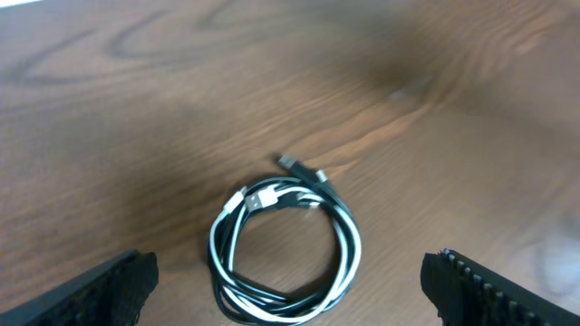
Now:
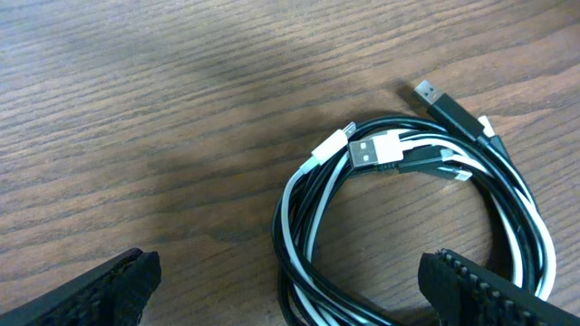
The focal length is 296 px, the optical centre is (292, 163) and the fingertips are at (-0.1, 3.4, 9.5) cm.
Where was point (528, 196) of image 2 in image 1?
[348, 212]
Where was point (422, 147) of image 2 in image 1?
[288, 193]
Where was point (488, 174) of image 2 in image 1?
[326, 203]
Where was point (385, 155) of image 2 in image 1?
[266, 201]
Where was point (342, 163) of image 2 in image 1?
[243, 210]
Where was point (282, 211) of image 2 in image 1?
[210, 245]
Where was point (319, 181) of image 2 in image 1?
[230, 223]
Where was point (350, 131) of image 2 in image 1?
[244, 191]
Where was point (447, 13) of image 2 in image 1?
[298, 107]
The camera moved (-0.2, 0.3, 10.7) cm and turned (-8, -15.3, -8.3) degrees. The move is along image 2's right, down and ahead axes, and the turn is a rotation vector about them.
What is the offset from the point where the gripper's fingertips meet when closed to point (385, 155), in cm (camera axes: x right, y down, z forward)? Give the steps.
Match in image 1: (266, 201)
Lens distortion: small
Corrected for the turn = (266, 201) rotated by (8, 15.3, 8.3) degrees = (343, 161)
Shift in x = 343 − 385 = -42 px
Pixels from centre = 343 − 292 = 51 px
Depth = (focal length × move right − pixels from centre × move ahead) / shift = (296 × (-0.2) − 51 × 10.7) / (-42) = (-59.2 − 545.7) / (-42) = -604.9 / (-42) = 14.4 cm
Right of the camera = (x − centre x) × depth / focal length = (385 − 292) × 14.4 / 296 = 4.5 cm
Down from the camera = (y − centre y) × depth / focal length = (155 − 163) × 14.4 / 296 = -0.4 cm
From the fingertips = (right, down, depth) − fingertips = (4.5, -0.4, 14.4) − (-0.1, 3.4, 9.5) = (4.6, -3.8, 4.9) cm
Is that point where the fingertips would close? no
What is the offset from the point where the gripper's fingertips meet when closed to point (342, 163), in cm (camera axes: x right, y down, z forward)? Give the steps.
Match in image 1: (243, 210)
Lens distortion: small
Corrected for the turn = (243, 210) rotated by (8, 15.3, 8.3) degrees = (319, 166)
Shift in x = 319 − 342 = -23 px
Pixels from centre = 319 − 292 = 27 px
Depth = (focal length × move right − pixels from centre × move ahead) / shift = (296 × (-0.2) − 27 × 10.7) / (-23) = (-59.2 − 288.9) / (-23) = -348.1 / (-23) = 15.1 cm
Right of the camera = (x − centre x) × depth / focal length = (342 − 292) × 15.1 / 296 = 2.6 cm
Down from the camera = (y − centre y) × depth / focal length = (163 − 163) × 15.1 / 296 = 0.0 cm
From the fingertips = (right, down, depth) − fingertips = (2.6, 0.0, 15.1) − (-0.1, 3.4, 9.5) = (2.7, -3.4, 5.6) cm
Is that point where the fingertips would close? no
